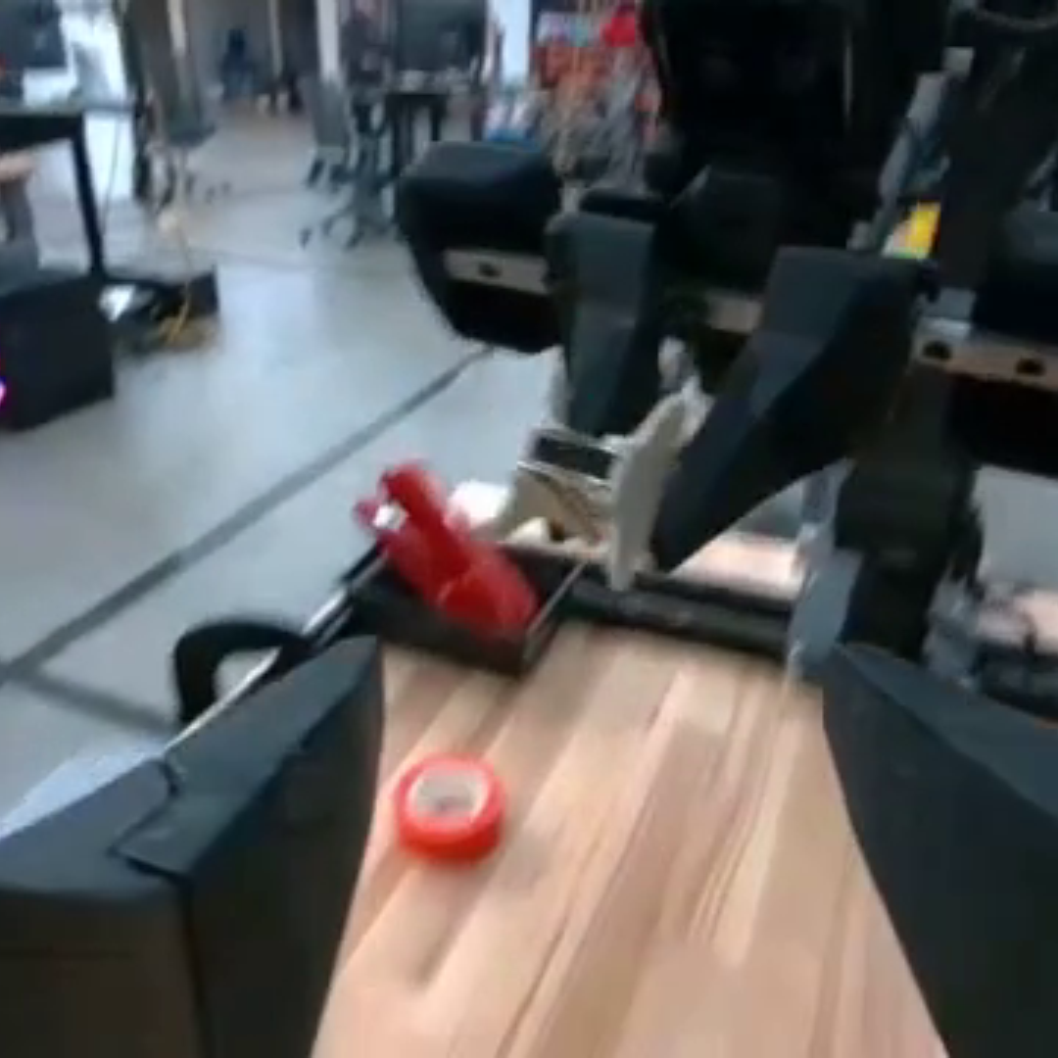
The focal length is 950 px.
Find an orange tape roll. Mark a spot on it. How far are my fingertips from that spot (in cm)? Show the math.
Where the fingertips would meet: at (611, 703), depth ≈ 11.0 cm
Orange tape roll: at (448, 792), depth ≈ 53.8 cm
Forward = object depth - fingertip depth = 53.8 - 11.0 = 42.8 cm
Right of the fingertips ≈ -5.3 cm
Down from the fingertips ≈ 12.5 cm
Total distance = sqrt(forward^2 + right^2 + down^2) = sqrt(42.8^2 + (-5.3)^2 + 12.5^2) = 44.9 cm
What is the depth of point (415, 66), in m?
4.881
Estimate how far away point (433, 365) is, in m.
4.178
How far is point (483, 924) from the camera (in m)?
0.482
